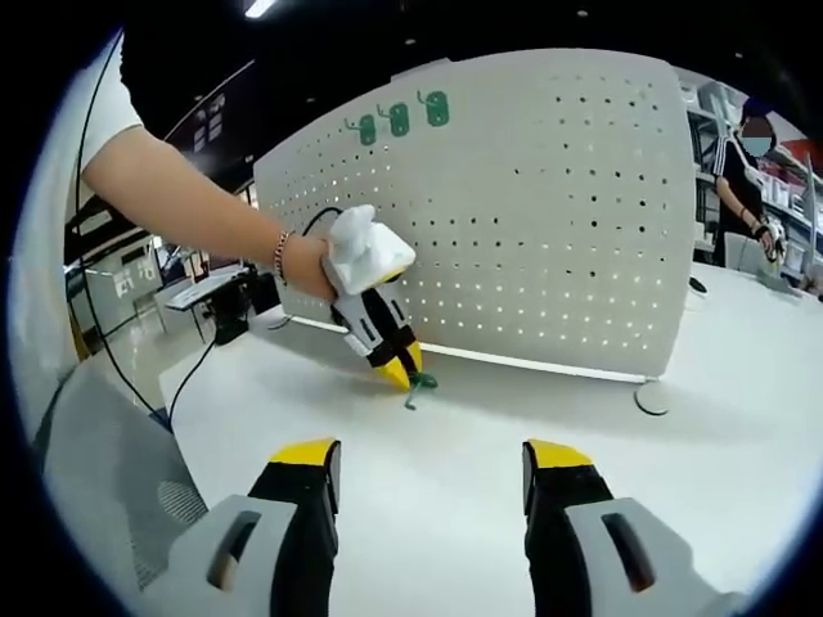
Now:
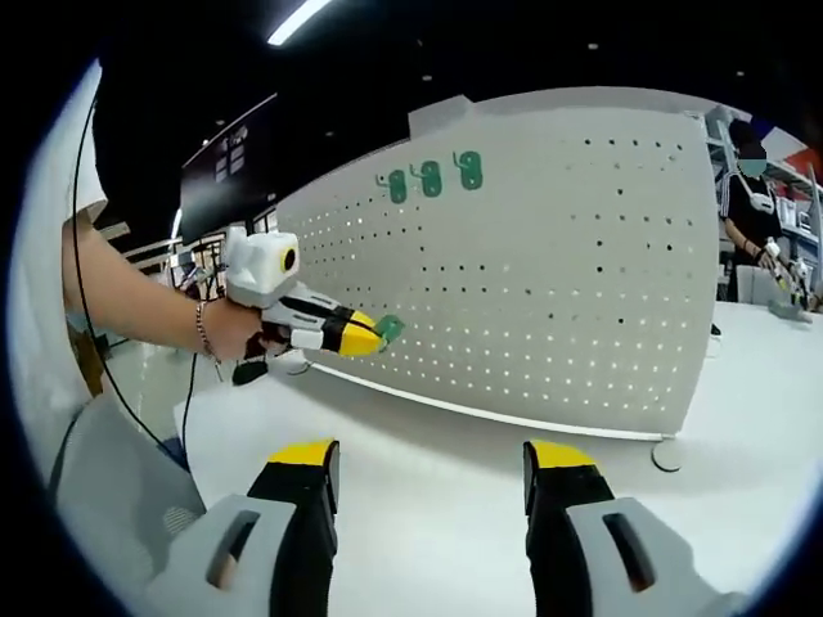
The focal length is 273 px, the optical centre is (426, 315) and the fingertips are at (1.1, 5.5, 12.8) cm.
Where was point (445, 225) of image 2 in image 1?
[414, 164]
